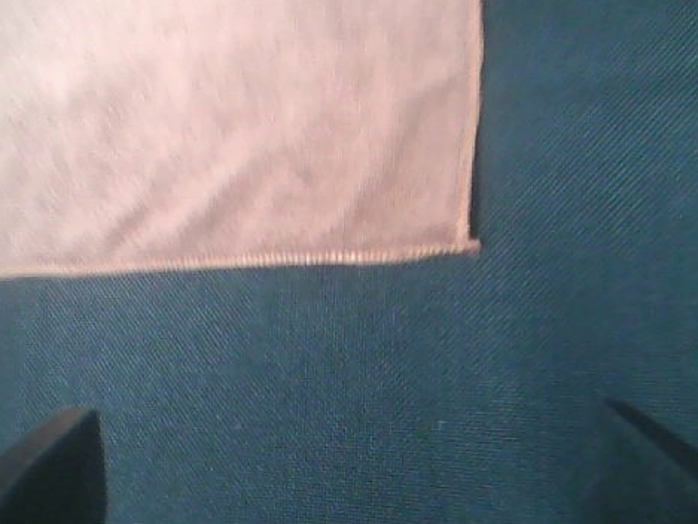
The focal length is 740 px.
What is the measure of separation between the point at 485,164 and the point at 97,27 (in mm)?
210

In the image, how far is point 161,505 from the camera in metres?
0.299

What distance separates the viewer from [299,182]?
0.309 meters

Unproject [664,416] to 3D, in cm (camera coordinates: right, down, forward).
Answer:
(10.1, 5.0, 24.3)

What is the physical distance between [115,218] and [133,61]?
7.7 centimetres

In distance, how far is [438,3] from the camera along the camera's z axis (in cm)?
30.5

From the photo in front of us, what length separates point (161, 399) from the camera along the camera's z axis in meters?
0.309

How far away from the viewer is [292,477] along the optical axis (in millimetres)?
282

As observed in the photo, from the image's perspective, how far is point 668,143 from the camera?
26.2cm

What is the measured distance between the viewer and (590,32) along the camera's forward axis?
0.281m

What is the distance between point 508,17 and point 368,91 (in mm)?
61

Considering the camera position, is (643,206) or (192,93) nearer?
(643,206)

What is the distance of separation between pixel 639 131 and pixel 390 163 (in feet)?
0.298

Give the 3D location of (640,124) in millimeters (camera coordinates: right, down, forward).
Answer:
(103, -49, 267)

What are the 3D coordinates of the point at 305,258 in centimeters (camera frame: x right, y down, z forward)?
(-1.7, -0.2, 30.0)

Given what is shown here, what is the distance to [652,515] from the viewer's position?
97 mm

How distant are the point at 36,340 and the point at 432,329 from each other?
18.4cm

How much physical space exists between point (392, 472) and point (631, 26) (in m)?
0.184

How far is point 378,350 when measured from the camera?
0.281 m

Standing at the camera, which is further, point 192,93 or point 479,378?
point 192,93
